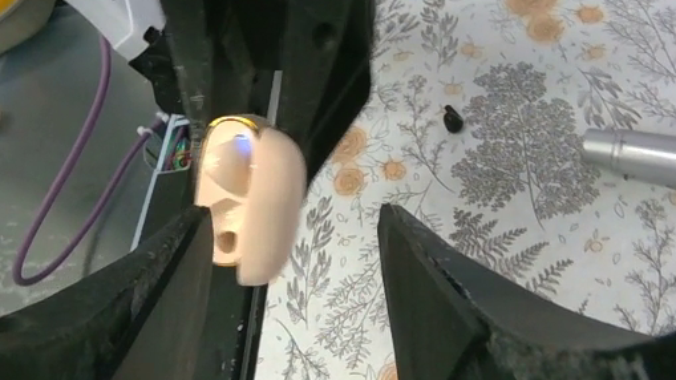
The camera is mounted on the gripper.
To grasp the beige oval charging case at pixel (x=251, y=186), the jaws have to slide left.
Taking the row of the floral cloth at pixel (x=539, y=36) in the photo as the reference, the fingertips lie below it.
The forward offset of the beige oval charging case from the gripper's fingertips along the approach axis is 1.0 inches.
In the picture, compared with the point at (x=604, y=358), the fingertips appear higher.
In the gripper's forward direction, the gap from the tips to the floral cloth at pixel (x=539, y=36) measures 12.5 inches.
